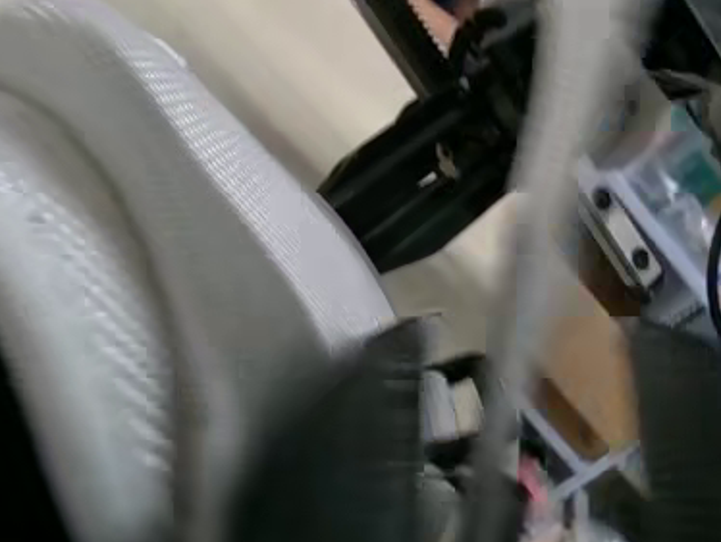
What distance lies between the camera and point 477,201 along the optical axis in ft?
0.624

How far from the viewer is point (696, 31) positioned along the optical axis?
15.0 centimetres

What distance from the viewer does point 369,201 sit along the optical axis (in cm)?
18.2

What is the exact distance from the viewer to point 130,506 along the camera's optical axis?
6.8cm

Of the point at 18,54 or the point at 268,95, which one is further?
the point at 268,95

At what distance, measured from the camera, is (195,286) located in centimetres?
7.4

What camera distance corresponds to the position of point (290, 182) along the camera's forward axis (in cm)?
9.6

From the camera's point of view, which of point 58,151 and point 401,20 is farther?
point 401,20

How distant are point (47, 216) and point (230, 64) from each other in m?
0.226

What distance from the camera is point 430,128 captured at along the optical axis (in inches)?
7.39

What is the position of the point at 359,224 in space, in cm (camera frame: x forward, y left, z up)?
(18.2, 0.0, 1.1)

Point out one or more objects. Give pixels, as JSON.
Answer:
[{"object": "white strap", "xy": [556, 112]}]

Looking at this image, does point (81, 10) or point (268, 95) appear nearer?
point (81, 10)

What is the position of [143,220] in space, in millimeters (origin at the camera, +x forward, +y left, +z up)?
(77, 21, 5)

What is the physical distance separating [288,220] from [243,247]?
0.011 meters

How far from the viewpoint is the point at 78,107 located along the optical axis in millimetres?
83
